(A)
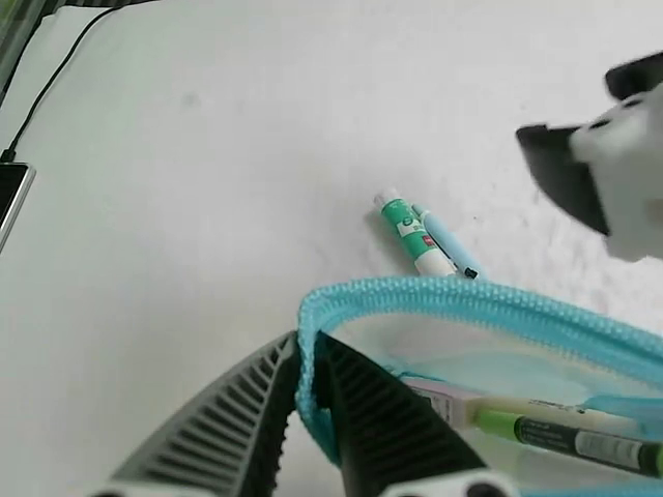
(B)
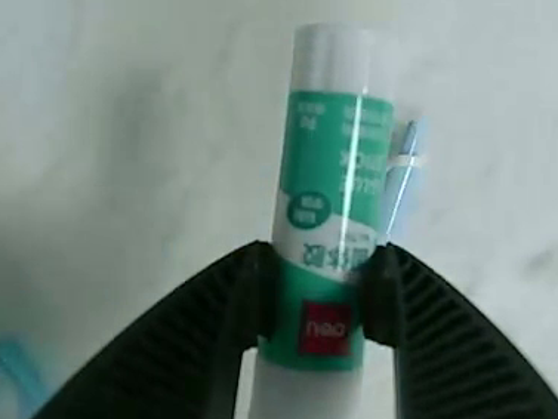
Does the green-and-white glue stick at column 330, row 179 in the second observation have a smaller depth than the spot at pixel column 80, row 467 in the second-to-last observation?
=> Yep.
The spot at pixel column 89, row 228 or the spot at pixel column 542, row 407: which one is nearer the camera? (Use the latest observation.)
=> spot at pixel column 542, row 407
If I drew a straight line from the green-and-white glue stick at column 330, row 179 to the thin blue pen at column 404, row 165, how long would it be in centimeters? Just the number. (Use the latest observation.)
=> 10.1
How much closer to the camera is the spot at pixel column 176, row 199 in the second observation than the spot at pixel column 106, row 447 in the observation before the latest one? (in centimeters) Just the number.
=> 5.6
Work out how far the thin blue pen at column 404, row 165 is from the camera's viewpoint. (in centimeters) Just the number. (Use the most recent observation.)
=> 23.0
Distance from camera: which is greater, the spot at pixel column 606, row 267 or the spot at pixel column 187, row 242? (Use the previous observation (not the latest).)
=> spot at pixel column 187, row 242
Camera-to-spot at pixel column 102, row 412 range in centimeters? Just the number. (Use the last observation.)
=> 9.4
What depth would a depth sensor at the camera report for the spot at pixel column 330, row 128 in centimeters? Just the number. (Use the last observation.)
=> 13.6
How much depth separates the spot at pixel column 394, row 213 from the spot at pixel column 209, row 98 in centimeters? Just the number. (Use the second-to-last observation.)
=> 5.0
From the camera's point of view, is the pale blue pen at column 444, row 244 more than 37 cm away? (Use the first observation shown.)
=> Nope.
